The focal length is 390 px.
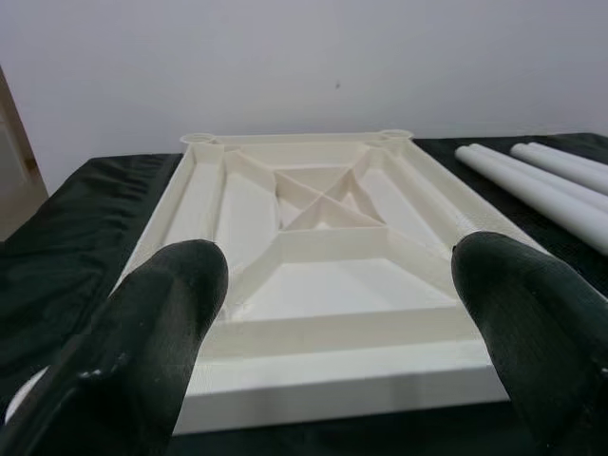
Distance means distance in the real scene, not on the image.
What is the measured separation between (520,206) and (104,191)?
0.516m

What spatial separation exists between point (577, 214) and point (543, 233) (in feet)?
0.116

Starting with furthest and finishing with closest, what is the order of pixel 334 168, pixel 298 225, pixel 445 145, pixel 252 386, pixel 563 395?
pixel 445 145
pixel 334 168
pixel 298 225
pixel 252 386
pixel 563 395

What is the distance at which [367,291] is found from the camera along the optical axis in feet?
1.030

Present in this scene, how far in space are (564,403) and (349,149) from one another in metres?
0.533

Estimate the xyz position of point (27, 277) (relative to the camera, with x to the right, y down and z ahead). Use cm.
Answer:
(-24.7, 4.5, 33.9)

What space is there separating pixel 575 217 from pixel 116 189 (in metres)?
0.531

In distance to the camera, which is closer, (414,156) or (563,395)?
(563,395)

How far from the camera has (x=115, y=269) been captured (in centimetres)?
34.6

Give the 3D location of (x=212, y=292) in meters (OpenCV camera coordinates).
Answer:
(-0.023, 0.016, 0.092)

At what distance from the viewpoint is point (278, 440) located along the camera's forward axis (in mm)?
208

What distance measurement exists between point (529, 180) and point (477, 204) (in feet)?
0.404

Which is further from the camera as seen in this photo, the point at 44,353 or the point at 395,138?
the point at 395,138

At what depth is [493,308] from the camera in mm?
85

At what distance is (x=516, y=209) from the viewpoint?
1.460ft

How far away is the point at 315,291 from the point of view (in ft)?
1.024

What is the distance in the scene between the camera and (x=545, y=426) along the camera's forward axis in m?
0.069

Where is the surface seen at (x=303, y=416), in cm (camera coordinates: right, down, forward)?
(-0.2, 10.7, 21.7)

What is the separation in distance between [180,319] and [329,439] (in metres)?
0.170

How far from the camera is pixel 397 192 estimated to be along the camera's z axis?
1.572 feet

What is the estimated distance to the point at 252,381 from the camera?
0.695 ft

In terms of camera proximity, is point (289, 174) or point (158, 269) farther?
point (289, 174)

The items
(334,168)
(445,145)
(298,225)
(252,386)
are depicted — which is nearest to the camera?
(252,386)
